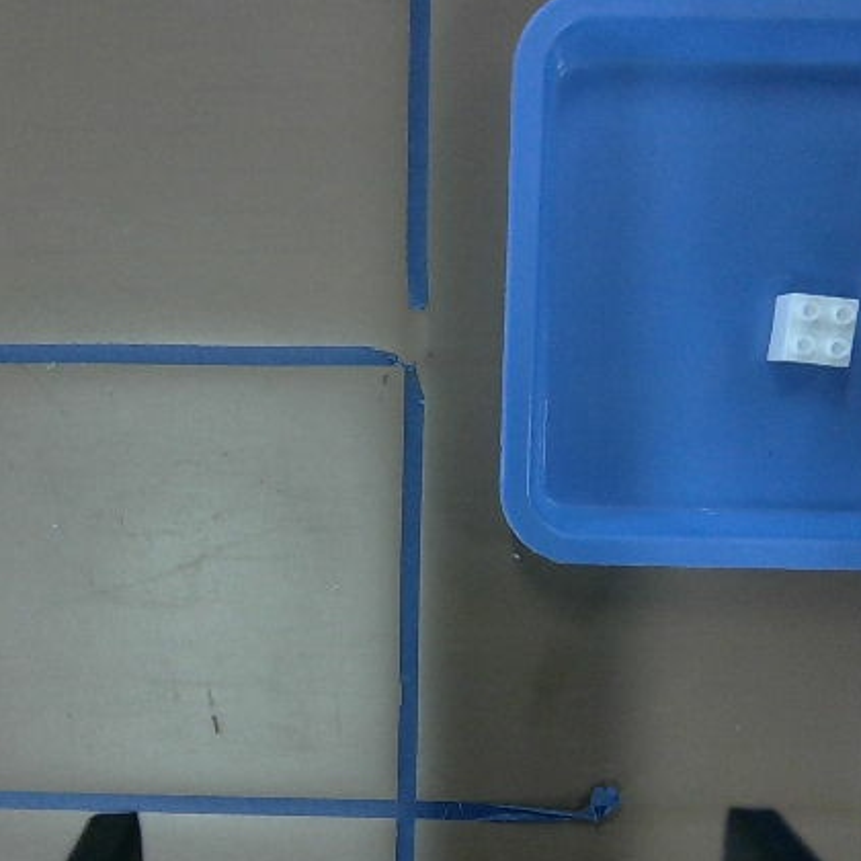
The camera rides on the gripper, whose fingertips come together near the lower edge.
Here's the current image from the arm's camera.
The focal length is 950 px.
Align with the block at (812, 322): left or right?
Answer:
To line up with the block at (812, 322), the gripper must shift right.
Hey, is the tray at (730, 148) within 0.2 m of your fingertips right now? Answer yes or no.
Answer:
no
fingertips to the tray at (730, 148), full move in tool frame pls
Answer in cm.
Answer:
The TCP reaches the tray at (730, 148) after a tool-frame translation of 16.3 cm to the right, 18.3 cm up and 32.5 cm forward.
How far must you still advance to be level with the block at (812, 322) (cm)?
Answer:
In the pointing direction, the distance still to close between the jaws and the block at (812, 322) is 30.4 cm.
